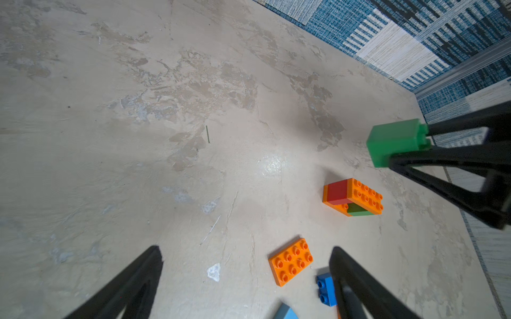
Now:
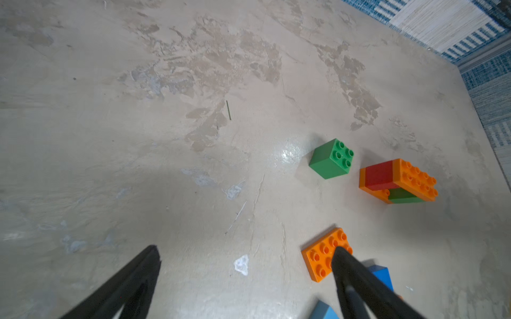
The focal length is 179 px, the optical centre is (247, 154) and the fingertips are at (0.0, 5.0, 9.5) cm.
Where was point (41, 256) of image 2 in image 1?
[31, 267]
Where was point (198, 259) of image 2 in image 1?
[175, 267]
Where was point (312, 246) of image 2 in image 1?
[278, 255]
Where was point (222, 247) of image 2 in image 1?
[197, 257]
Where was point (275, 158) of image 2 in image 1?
[248, 177]
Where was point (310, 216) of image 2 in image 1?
[277, 228]
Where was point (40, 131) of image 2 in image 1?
[35, 154]
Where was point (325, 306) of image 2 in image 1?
[286, 307]
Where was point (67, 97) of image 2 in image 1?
[61, 124]
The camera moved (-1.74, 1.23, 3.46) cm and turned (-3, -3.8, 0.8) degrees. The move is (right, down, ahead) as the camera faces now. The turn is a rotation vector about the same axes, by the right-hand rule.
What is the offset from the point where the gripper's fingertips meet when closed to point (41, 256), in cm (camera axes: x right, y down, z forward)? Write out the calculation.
In image 1: (31, 267)
Lens distortion: small
Corrected for the turn = (31, 267) rotated by (3, 3.8, -0.8) degrees = (65, 250)
Shift in x = 65 - 41 = 24 px
Pixels from centre = 65 - 247 = -182 px
Depth = (focal length · move right - pixels from centre · move ahead) / shift = (179 · (-1.74) - (-182) · 3.46) / 24 = (-311.46 - (-629.72)) / 24 = 318.26 / 24 = 13.3 cm
Right of the camera ≈ -15.3 cm
Down from the camera ≈ 7.2 cm
From the fingertips = (right, down, depth) - fingertips = (-15.3, 7.2, 13.3) - (0.0, 5.0, 9.5) = (-15.3, 2.2, 3.8) cm
Would the fingertips close on that exact spot? no
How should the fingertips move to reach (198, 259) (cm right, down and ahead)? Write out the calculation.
In image 1: (175, 267)
Lens distortion: small
Corrected for the turn = (175, 267) rotated by (3, 3.8, -0.8) degrees = (192, 253)
Shift in x = 192 - 198 = -6 px, too small to triangulate
Depth ≈ 17.0 cm
Right of the camera ≈ -4.6 cm
Down from the camera ≈ 9.3 cm
From the fingertips = (right, down, depth) - fingertips = (-4.6, 9.3, 17.0) - (0.0, 5.0, 9.5) = (-4.6, 4.3, 7.5) cm
Would the fingertips close on that exact spot? no
